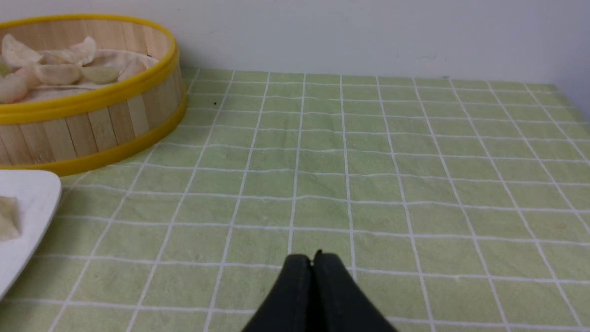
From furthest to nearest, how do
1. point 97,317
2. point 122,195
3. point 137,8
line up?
point 137,8
point 122,195
point 97,317

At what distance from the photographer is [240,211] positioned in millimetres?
366

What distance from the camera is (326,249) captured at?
1.100ft

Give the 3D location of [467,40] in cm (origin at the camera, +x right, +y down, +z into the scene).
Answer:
(21.9, -16.0, 58.1)

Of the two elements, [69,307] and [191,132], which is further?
[191,132]

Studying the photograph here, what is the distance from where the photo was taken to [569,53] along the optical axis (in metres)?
0.58

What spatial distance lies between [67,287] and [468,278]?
0.27 meters

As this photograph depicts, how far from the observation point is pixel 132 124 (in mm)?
417

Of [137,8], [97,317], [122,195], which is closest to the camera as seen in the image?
[97,317]

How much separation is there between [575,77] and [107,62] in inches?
23.36

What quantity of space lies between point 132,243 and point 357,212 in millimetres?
177

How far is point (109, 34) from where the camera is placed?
55.6 centimetres

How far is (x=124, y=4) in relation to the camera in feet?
1.85

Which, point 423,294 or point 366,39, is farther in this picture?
point 366,39

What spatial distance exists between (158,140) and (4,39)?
0.737 ft

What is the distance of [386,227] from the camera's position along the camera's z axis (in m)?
0.36

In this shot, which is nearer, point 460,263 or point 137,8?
point 460,263

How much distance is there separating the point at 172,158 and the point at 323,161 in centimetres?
14.4

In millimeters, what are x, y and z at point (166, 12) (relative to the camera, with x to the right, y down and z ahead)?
(-162, -194, 569)

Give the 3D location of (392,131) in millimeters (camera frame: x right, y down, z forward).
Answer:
(106, -37, 492)

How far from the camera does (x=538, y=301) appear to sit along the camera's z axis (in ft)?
0.99

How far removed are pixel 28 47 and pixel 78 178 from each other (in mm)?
240

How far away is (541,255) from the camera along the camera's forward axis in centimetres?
33.7
